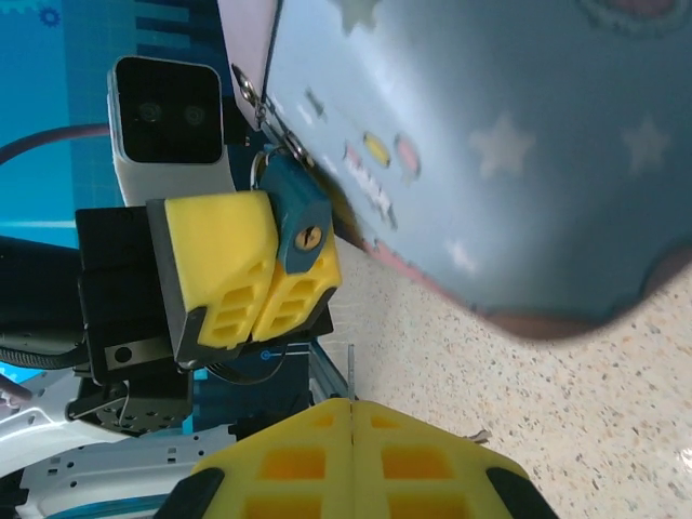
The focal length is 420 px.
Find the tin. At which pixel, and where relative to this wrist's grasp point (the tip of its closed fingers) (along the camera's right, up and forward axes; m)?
[519, 142], offset (0.020, 0.049, -0.042)

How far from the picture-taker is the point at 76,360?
22.2 cm

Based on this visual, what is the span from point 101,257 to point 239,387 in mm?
694

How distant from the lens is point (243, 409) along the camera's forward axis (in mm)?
807

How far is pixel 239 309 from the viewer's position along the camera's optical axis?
13.5cm

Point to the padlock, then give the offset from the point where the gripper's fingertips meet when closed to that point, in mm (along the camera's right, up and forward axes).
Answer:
(300, 216), offset (-13, 47, 14)

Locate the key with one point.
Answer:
[351, 373]

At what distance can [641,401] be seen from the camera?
15.9cm

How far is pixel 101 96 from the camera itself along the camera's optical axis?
0.70 m

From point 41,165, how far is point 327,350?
555 mm

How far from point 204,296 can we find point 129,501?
0.42 m

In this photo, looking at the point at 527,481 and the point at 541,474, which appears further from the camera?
the point at 541,474

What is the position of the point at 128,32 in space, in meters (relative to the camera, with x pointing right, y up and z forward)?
(-0.366, 0.385, 0.698)

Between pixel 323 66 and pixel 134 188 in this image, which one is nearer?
pixel 323 66

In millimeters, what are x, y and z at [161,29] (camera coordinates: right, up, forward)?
(-315, 397, 710)

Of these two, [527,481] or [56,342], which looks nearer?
[527,481]

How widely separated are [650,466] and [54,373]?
1.164 feet

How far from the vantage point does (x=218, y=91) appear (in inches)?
7.24

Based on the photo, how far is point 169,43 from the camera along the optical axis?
2.348 ft

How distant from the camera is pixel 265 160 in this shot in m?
0.12
